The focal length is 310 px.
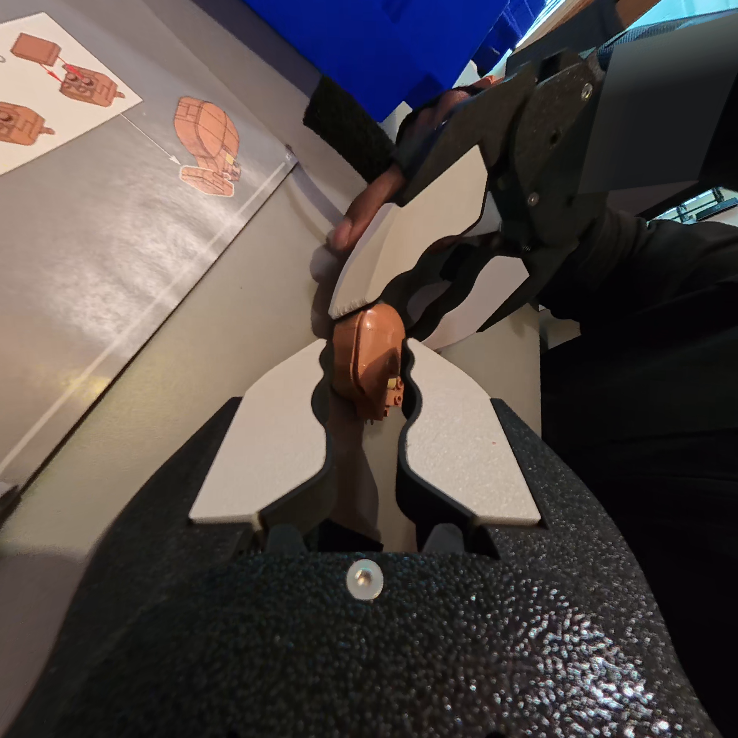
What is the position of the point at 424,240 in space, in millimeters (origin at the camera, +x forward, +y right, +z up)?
(136, 25, 56)

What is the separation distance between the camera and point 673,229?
32.6 centimetres

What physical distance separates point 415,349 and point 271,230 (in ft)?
0.322

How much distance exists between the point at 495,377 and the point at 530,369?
0.248 feet

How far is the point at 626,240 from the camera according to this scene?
0.322 m

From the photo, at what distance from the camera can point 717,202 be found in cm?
235.6

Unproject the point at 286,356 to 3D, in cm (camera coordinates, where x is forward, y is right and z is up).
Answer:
(14.4, -3.8, 0.6)

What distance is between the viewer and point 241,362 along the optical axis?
12.9 centimetres

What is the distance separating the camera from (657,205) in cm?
66.4

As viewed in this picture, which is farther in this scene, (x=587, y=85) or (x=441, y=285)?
(x=441, y=285)

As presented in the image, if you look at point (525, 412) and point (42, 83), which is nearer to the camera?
point (42, 83)

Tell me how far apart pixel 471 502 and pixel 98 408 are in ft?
0.368

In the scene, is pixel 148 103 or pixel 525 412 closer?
pixel 148 103

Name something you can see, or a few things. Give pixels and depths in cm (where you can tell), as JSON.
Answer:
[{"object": "blue bin", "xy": [379, 52], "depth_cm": 19.3}, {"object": "open instruction booklet", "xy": [120, 180], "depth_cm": 11.3}, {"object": "grey table", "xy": [207, 359], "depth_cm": 12.1}, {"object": "small tan brick", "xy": [393, 382]}, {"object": "rounded brown lego assembly", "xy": [367, 359], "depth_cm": 13.8}]

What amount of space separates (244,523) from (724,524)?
28.1cm

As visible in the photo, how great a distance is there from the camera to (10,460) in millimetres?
78

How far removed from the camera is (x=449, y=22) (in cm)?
17.6

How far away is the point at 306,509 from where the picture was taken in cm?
7.0
